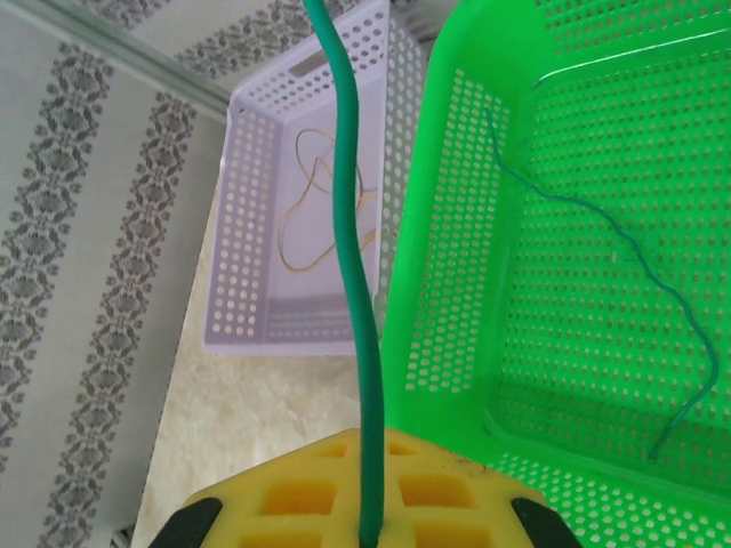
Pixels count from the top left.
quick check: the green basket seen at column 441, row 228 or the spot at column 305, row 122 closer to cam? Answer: the green basket seen at column 441, row 228
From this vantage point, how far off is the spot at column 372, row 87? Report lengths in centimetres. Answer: 51.7 cm
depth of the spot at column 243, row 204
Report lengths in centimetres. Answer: 56.4 cm
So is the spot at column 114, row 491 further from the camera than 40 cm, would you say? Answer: yes
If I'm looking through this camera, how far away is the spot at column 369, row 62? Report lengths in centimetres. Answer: 49.7 cm
